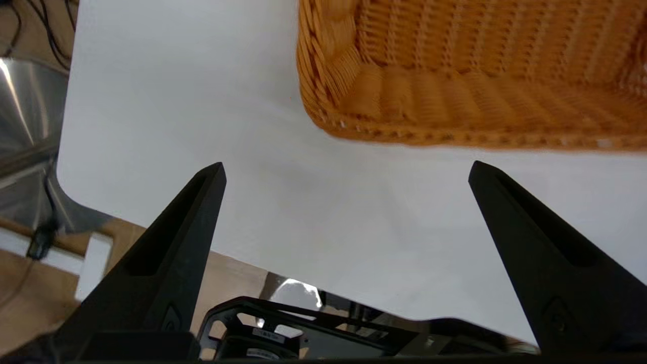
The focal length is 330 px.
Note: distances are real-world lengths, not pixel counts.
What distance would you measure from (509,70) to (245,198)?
0.26 meters

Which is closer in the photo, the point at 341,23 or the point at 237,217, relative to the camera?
the point at 341,23

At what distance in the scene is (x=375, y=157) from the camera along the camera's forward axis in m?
0.31

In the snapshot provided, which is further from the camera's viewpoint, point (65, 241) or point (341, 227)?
point (65, 241)

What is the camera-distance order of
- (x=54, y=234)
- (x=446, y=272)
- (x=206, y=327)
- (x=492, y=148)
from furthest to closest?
(x=54, y=234) > (x=206, y=327) > (x=446, y=272) > (x=492, y=148)

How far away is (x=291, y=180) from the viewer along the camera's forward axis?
1.024 feet

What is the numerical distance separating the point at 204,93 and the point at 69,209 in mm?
1287

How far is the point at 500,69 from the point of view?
27.4 cm

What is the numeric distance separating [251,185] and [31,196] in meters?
1.33

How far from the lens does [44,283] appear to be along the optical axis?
1.31 m

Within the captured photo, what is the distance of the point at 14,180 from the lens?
1.12 meters

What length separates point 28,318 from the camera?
137.3 cm

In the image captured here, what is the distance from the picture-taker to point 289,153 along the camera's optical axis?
0.30 meters

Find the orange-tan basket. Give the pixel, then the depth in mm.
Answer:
(454,76), 272 mm

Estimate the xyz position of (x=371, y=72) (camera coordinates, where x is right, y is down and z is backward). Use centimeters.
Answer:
(3.4, -9.2, -26.1)

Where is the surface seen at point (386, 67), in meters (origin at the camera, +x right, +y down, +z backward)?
(0.049, -0.099, -0.271)

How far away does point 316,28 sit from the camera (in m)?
0.18

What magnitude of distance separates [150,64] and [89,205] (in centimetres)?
15.4
